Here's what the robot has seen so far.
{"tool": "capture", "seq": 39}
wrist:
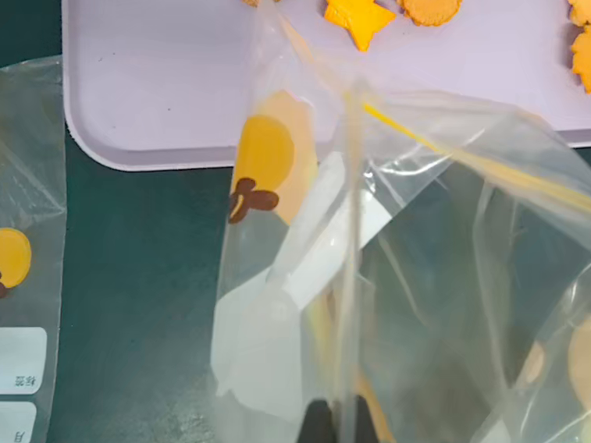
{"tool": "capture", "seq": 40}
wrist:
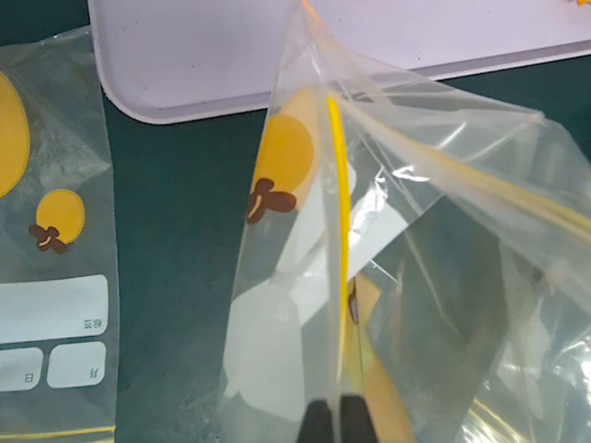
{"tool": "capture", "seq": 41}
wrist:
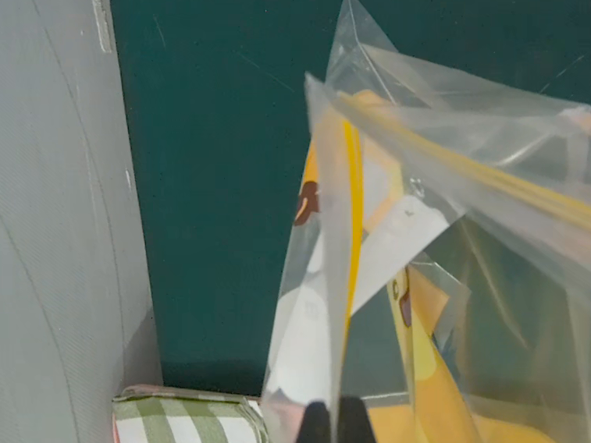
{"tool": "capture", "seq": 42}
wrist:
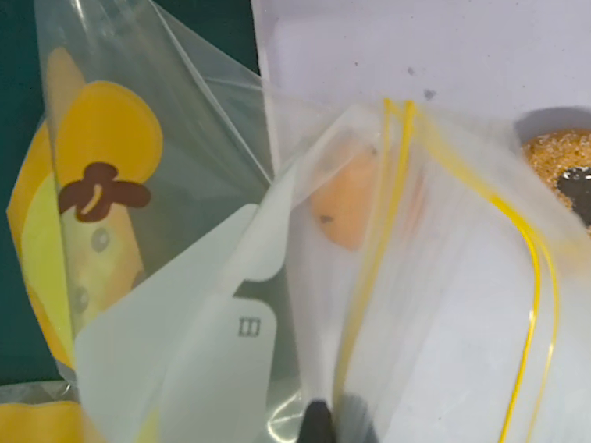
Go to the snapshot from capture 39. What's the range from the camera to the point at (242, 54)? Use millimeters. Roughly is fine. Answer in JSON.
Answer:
{"answer_mm": 291}
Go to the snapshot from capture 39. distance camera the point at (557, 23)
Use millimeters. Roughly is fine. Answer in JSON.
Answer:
{"answer_mm": 314}
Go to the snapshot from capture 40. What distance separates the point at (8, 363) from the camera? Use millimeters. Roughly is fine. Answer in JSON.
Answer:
{"answer_mm": 295}
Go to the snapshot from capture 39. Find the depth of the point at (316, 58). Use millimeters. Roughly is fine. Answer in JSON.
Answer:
{"answer_mm": 290}
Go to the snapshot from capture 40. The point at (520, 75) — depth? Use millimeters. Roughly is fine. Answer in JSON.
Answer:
{"answer_mm": 326}
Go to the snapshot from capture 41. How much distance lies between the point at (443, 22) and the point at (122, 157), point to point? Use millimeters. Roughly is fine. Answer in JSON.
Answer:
{"answer_mm": 312}
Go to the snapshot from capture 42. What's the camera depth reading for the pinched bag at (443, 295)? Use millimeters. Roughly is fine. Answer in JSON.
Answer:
{"answer_mm": 199}
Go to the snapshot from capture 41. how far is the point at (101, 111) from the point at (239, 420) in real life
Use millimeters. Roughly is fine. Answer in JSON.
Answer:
{"answer_mm": 261}
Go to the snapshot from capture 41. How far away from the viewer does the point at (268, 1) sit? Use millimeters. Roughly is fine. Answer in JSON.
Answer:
{"answer_mm": 325}
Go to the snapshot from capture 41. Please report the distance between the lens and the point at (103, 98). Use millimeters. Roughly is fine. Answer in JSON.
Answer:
{"answer_mm": 458}
